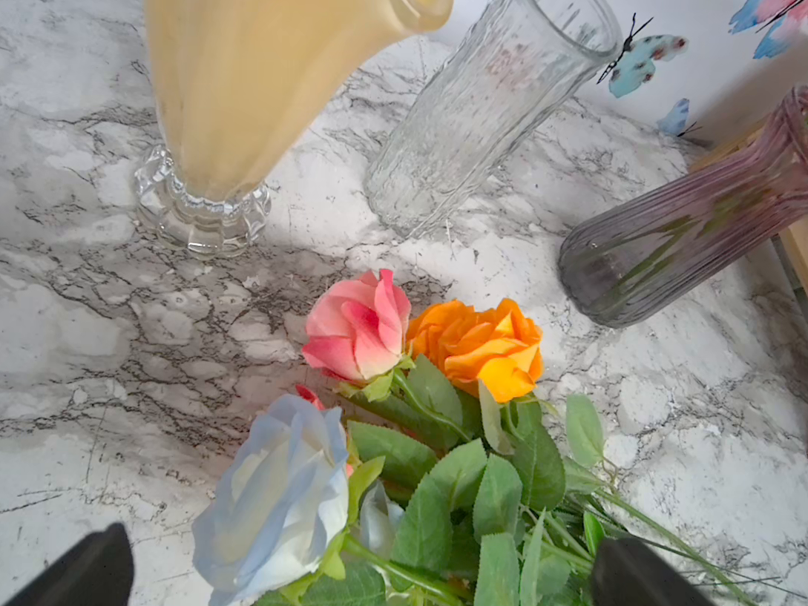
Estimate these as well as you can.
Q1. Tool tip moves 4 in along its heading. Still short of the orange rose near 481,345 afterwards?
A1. yes

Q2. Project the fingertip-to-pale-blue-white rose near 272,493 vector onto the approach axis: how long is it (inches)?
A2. 2.9

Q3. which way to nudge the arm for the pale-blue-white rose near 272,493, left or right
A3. left

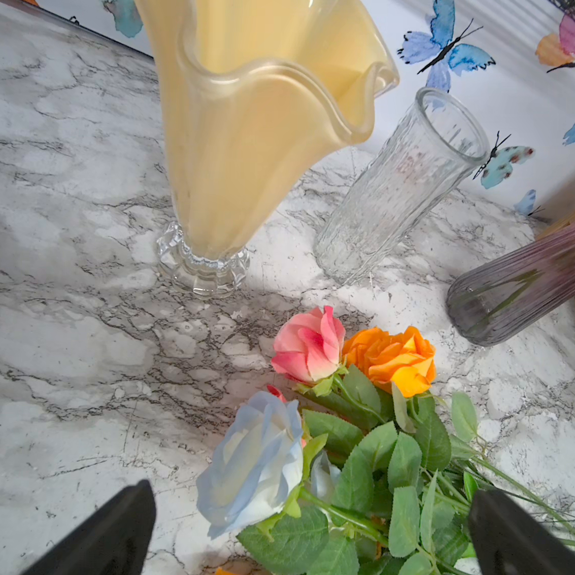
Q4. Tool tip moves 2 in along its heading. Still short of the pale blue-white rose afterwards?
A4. yes

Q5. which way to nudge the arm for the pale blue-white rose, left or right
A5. left

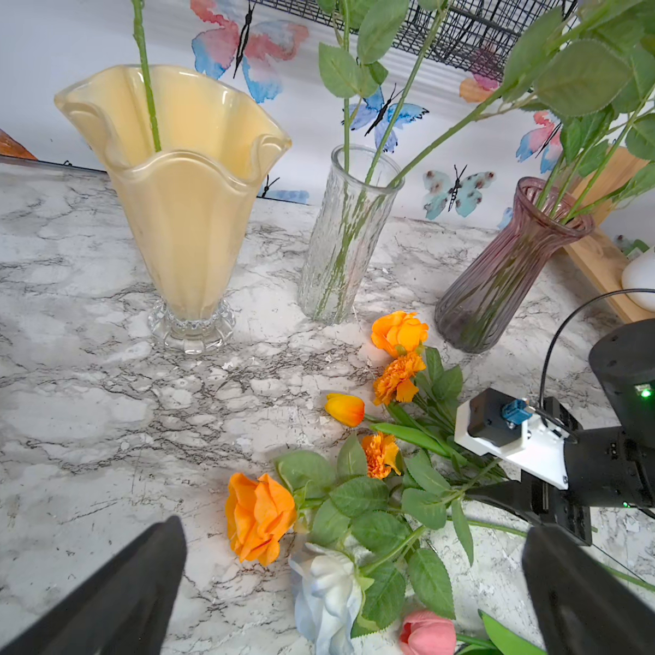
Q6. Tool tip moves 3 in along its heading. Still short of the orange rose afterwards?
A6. yes

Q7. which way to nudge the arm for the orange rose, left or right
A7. left

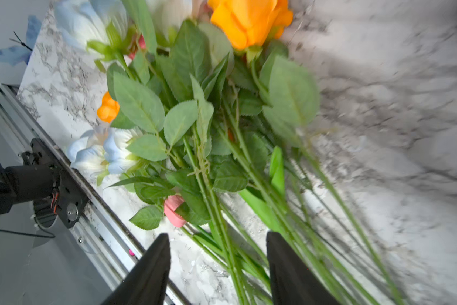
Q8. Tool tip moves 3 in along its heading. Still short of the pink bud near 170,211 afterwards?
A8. yes

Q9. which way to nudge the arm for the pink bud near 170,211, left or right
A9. left

